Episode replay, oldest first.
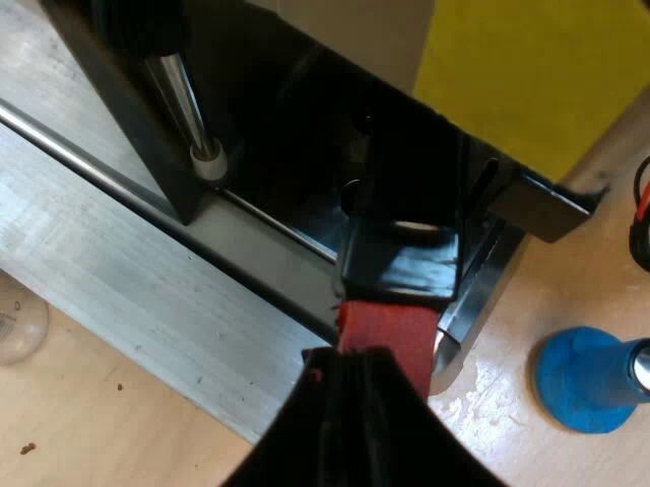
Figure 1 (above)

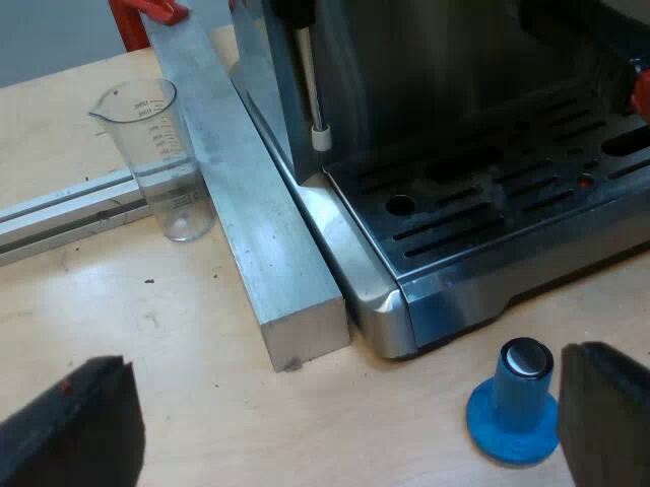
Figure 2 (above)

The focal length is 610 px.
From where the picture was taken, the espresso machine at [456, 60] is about 16 in away.
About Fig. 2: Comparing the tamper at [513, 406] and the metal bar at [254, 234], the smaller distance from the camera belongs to the tamper.
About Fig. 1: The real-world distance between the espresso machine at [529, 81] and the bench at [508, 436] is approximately 10 in.
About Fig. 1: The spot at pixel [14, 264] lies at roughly 10 in from the camera.
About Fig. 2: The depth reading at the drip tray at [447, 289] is 14 in.
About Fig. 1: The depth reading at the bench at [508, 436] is 12 in.
